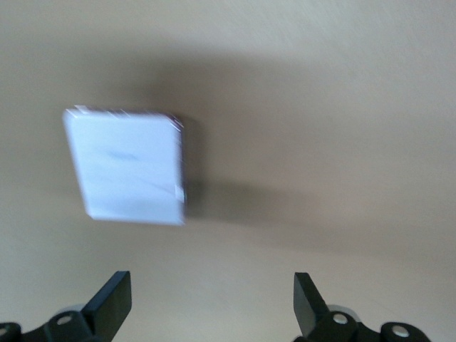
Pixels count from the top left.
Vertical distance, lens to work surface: 18.9 cm.
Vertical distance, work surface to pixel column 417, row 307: 0.0 cm.
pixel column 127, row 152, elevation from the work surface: 2.1 cm.
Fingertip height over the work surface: 7.1 cm.
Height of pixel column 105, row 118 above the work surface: 1.9 cm.
